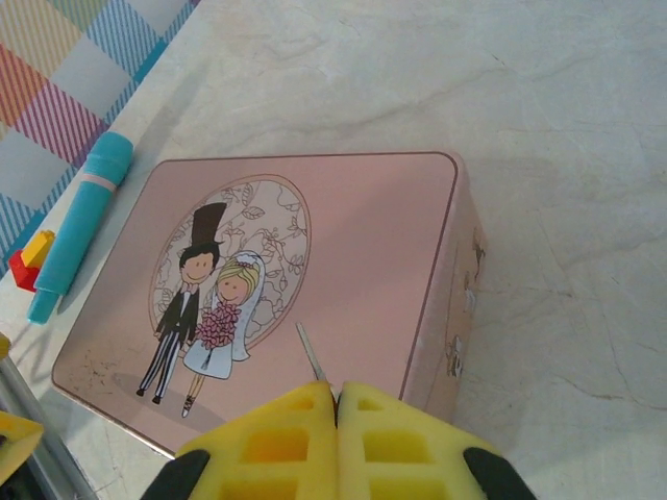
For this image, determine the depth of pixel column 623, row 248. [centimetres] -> It's 22 cm away.
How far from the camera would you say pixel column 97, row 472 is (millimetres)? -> 328 mm, roughly.
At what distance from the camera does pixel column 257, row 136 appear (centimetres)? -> Somewhere near 42 cm.
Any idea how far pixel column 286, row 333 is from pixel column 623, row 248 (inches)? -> ~7 in
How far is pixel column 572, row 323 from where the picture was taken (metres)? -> It's 0.22 m away.
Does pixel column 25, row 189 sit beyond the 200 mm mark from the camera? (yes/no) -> Yes
